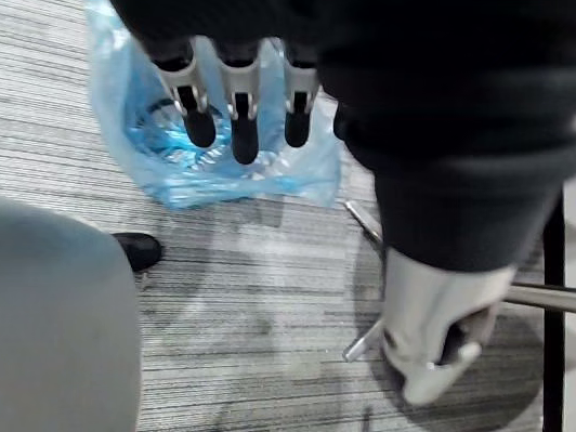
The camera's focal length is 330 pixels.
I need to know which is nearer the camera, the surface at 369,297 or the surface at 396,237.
The surface at 396,237.
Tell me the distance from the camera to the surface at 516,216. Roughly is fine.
Approx. 6 centimetres.
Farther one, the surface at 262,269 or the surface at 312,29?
The surface at 262,269.
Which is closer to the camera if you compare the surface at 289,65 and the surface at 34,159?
The surface at 289,65.
